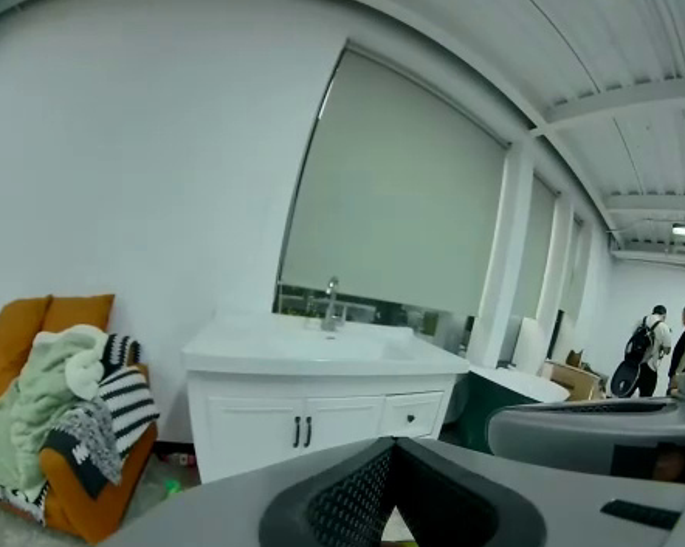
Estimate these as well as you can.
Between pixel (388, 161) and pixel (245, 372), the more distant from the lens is pixel (388, 161).
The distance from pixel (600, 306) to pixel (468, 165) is 347 cm.
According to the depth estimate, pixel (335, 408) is 71 cm from the camera.
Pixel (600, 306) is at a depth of 237 cm.
